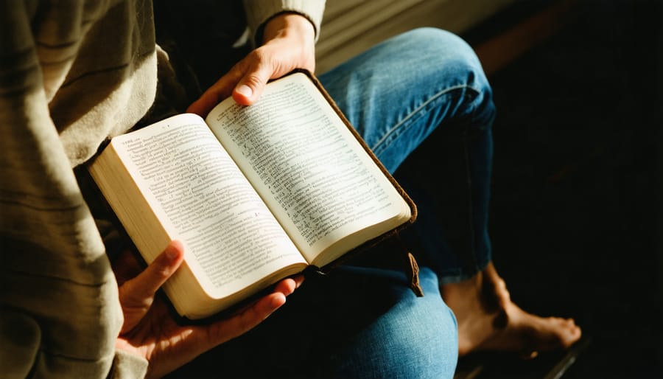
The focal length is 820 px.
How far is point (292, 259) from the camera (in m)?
0.60
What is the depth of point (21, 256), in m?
0.53
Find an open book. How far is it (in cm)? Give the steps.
Pixel: (249, 192)
Opposite edges: (112, 206), (393, 179)
Span in pixels = sqrt((393 - 112)**2 + (206 - 179)**2) = 282 px
Real span ~ 21.0 cm
Distance from the camera = focal length * real span / span in pixels = 820 * 21.0 / 282 = 61.1 cm
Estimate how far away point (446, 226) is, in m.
0.85
